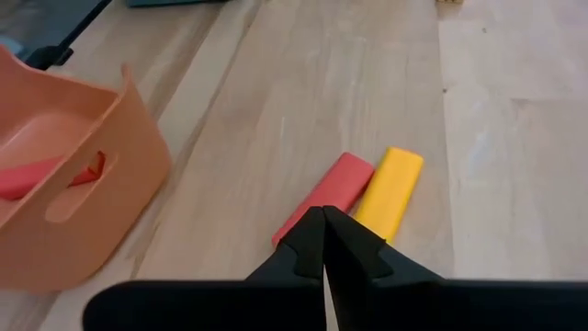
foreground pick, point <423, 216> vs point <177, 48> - Point <423, 216>
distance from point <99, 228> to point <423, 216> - 19.4 centimeters
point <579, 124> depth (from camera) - 19.5 centimeters
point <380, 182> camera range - 17.8 centimeters
